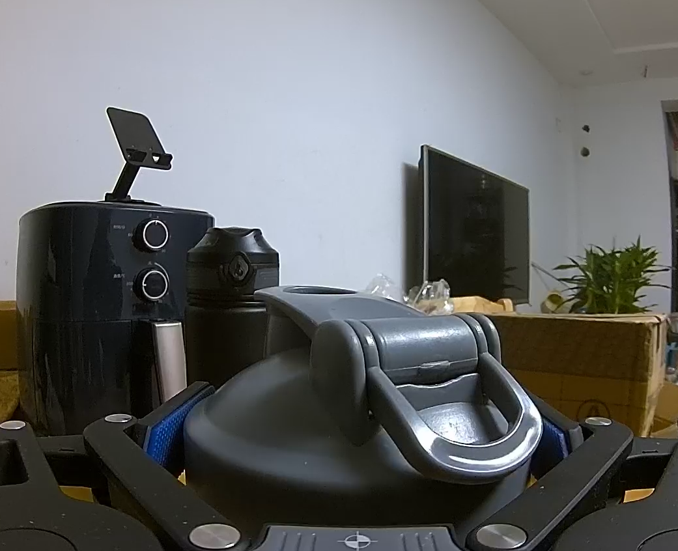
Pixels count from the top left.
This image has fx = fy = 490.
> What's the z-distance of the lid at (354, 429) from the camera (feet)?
~0.3 feet
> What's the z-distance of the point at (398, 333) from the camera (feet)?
~0.3 feet
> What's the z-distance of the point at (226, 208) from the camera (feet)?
~3.7 feet
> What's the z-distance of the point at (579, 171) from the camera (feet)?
~9.6 feet
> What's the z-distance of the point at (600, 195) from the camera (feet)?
~9.4 feet
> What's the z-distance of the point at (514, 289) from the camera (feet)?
~7.0 feet
